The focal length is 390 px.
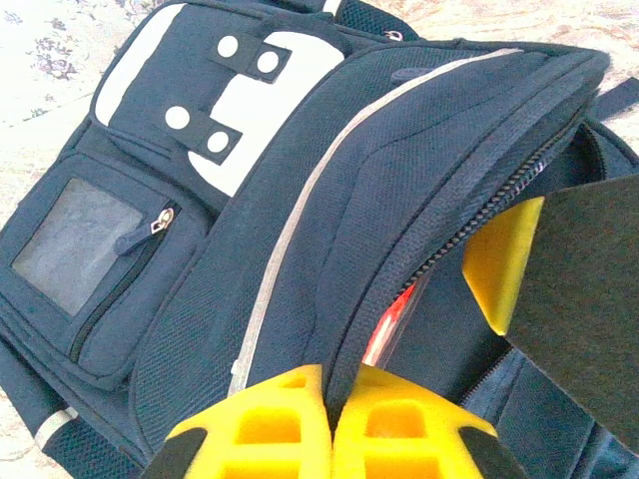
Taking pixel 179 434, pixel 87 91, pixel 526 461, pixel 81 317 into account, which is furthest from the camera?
pixel 87 91

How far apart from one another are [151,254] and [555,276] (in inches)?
8.46

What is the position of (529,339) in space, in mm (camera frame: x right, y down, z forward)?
(49, 24, 94)

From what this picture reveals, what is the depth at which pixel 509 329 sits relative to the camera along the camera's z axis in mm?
99

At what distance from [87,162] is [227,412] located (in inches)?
10.85

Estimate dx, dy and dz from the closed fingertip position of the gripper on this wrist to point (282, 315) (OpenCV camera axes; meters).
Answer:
(-0.015, -0.011, 0.034)

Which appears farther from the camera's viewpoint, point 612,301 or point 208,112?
point 208,112

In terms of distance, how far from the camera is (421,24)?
39.3 cm

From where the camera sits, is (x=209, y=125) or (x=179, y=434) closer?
(x=179, y=434)

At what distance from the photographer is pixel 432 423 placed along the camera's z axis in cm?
6.4

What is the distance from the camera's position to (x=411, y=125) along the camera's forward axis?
0.357ft

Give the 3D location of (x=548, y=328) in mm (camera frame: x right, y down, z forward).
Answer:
(51, 20, 89)

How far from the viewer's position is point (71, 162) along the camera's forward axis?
0.932ft

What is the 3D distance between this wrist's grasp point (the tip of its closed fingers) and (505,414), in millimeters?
118

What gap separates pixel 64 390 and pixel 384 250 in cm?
25.2

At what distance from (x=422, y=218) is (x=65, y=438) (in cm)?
27.1

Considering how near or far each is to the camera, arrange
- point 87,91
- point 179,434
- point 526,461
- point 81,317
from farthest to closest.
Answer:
point 87,91
point 81,317
point 526,461
point 179,434

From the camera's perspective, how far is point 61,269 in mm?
258

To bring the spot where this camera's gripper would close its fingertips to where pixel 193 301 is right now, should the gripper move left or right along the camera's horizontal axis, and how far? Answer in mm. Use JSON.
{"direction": "left", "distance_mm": 67}

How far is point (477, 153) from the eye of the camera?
2.98 inches

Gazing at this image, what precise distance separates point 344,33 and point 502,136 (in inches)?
7.86

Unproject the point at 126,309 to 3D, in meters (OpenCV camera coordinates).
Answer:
(-0.112, 0.039, 0.220)

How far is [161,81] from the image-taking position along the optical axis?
26.9 centimetres

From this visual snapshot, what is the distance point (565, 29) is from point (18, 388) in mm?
542

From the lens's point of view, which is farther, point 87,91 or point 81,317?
point 87,91

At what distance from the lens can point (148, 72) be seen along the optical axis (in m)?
0.278

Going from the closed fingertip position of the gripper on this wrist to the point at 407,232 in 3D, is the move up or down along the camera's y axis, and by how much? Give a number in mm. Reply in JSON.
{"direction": "up", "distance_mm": 37}
